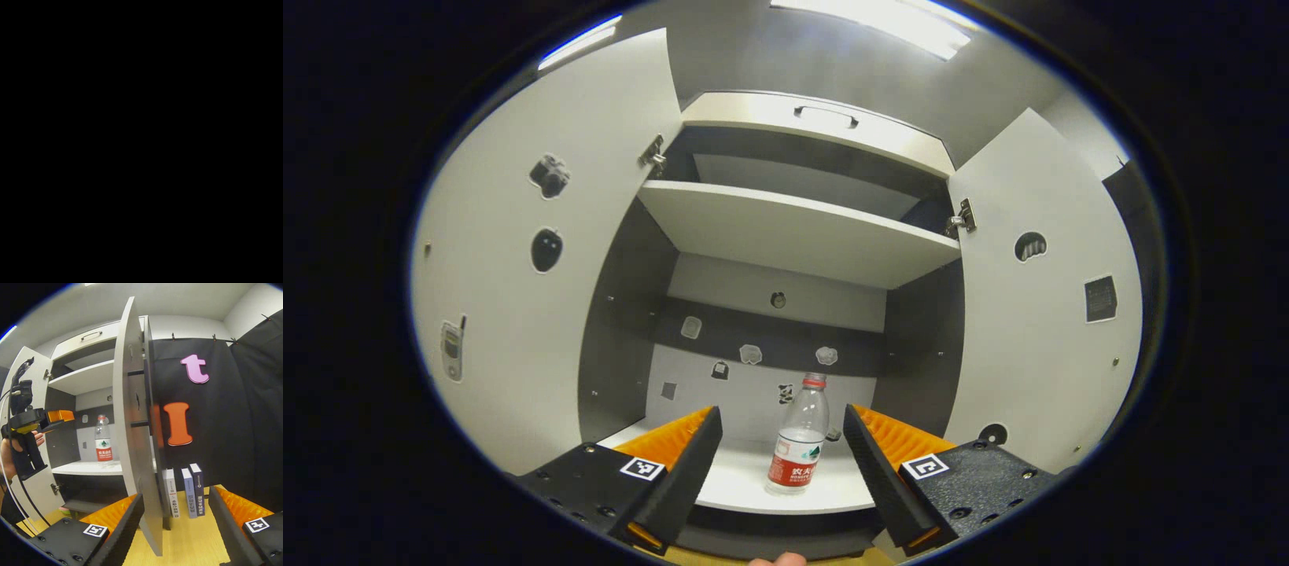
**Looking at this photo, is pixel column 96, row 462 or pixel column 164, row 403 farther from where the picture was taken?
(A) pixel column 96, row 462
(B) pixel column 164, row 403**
B

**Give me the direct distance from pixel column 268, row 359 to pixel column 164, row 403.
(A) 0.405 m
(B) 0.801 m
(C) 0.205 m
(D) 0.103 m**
B

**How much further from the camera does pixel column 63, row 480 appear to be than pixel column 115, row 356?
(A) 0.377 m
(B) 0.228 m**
A

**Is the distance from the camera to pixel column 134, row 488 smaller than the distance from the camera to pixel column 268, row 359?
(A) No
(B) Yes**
B

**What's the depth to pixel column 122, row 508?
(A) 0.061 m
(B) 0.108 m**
B

